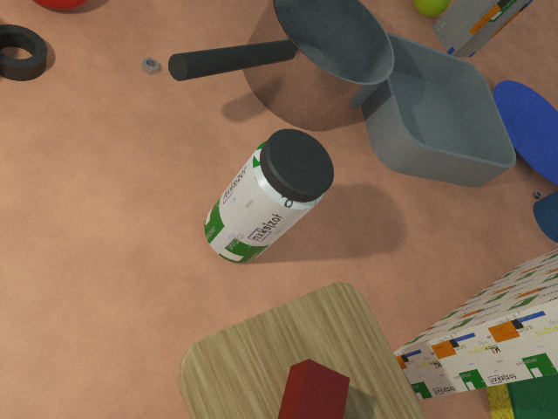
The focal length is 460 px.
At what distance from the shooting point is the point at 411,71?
748 mm

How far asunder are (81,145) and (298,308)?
0.276m

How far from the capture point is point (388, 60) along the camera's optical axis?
586 mm

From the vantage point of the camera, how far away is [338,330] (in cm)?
29.3

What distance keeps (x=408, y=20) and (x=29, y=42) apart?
0.650 m

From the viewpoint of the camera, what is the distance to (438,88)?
780mm

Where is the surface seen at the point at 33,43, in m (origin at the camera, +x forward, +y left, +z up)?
(0.441, 0.233, 0.158)

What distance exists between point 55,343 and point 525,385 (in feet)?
1.562

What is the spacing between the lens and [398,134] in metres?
0.591

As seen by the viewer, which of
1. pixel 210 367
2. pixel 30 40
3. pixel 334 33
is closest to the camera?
pixel 210 367

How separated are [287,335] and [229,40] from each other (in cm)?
44.1

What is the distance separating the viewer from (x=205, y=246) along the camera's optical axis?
1.466 ft

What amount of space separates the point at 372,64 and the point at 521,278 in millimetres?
323

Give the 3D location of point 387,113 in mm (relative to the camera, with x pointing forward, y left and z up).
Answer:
(609, -142, 126)

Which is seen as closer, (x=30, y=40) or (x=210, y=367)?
(x=210, y=367)

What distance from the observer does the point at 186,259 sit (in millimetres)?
432

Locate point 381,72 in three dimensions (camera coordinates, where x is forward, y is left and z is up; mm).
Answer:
(591, -130, 175)

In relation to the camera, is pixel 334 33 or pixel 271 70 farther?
pixel 334 33

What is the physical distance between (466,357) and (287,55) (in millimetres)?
344

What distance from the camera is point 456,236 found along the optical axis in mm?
629

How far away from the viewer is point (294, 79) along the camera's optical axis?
20.68 inches

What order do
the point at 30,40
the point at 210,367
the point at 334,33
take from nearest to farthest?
the point at 210,367
the point at 30,40
the point at 334,33
